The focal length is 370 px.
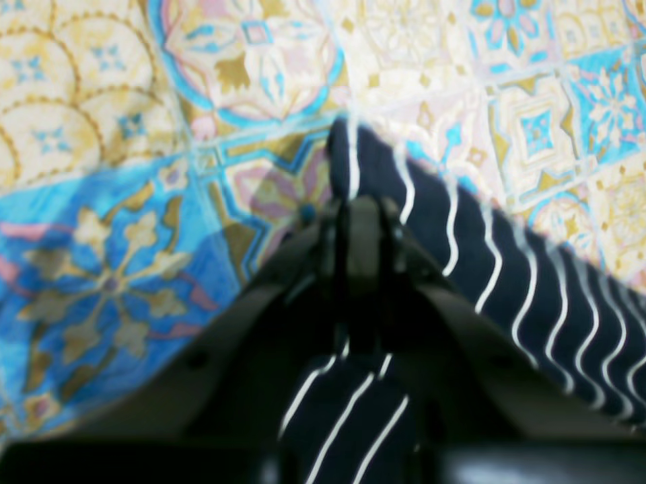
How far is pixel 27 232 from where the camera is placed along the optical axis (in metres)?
0.153

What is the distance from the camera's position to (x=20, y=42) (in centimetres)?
15.4

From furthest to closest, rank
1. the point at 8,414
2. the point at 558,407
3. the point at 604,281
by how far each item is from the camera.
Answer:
1. the point at 604,281
2. the point at 8,414
3. the point at 558,407

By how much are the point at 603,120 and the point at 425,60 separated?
0.576ft

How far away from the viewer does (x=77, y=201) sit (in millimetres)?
158

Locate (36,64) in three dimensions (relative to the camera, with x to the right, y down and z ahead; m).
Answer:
(-0.113, -0.070, 0.155)

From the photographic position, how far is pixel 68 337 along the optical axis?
0.155m

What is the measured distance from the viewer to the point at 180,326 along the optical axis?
0.168 metres

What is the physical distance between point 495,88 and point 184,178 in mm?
203

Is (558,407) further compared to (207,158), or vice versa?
(207,158)

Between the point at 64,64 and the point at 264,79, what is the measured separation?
0.081 m

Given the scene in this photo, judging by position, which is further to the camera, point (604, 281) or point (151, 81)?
point (604, 281)

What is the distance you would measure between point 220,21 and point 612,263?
0.319 m

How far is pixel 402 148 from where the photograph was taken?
208mm

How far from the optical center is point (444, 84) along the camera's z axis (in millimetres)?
221

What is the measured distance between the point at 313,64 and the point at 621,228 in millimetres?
277

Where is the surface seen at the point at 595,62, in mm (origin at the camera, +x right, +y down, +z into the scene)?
(221, -146, 275)

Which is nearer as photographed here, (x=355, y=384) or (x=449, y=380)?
(x=449, y=380)

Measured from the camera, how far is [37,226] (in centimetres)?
15.4

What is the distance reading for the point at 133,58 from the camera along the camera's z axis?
0.166m

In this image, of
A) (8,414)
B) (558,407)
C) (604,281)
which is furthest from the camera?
(604,281)

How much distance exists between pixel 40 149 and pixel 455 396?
17.5cm

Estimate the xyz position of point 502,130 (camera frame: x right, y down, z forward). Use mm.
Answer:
(121, -75, 235)
